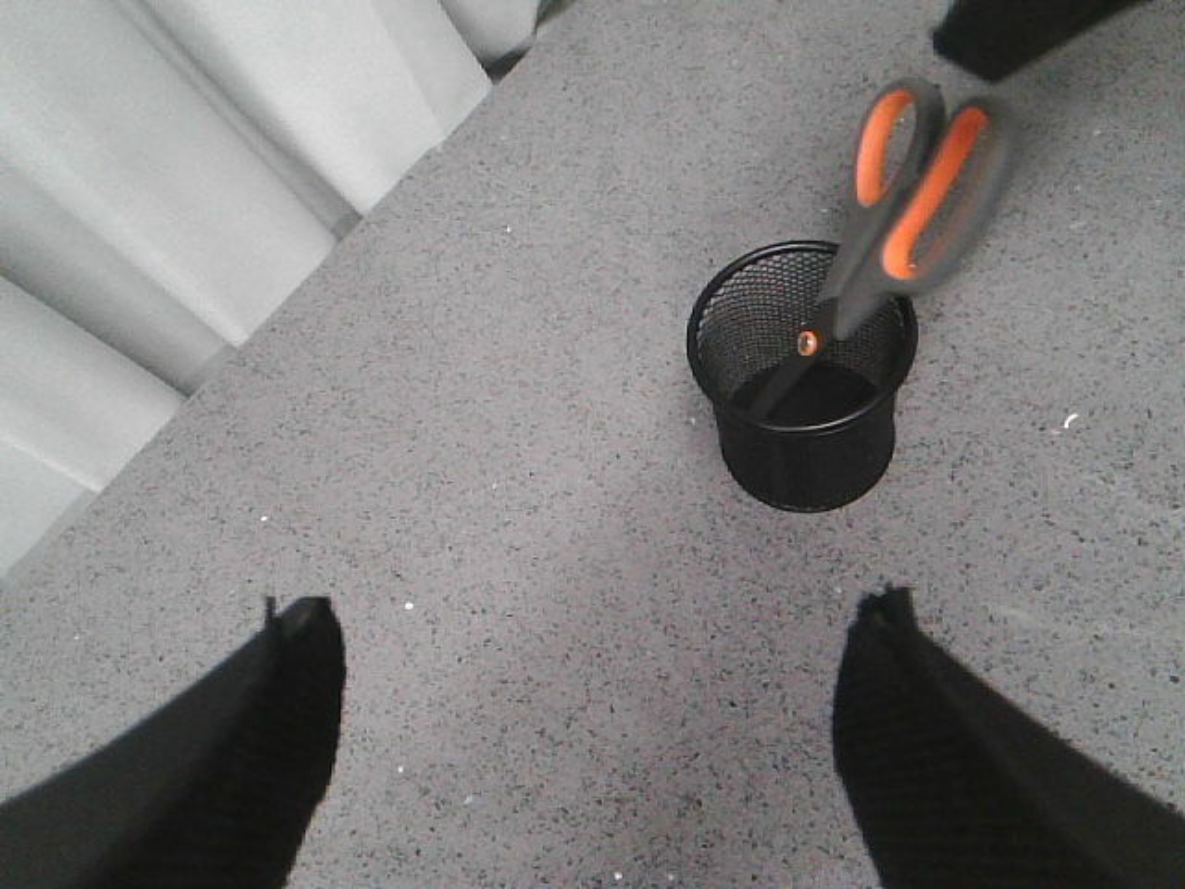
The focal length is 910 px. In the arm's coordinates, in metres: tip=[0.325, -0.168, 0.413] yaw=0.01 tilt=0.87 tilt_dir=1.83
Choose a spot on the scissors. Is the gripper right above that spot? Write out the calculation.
Scissors: pixel (935, 202)
Where the gripper would land: (769, 816)
Offset right in the picture ~ 0.081 m
Offset up in the picture ~ 0.192 m
Picture right, in the arm's axes = (cos(yaw), sin(yaw)) = (cos(0.01), sin(0.01)) = (1.000, 0.010)
Picture up, in the arm's axes = (-sin(yaw), cos(yaw)) = (-0.010, 1.000)
Move = offset right * picture right + offset up * picture up = 0.081 * (1.000, 0.010) + 0.192 * (-0.010, 1.000) = (0.079, 0.193) m
New position = tip + move = (0.325, -0.168) + (0.079, 0.193) = (0.404, 0.025) m
Length of the move = sqrt(0.079**2 + 0.193**2) = 0.209 m
Lined up (within 0.02 m)? 0.209 >= 0.02, so no
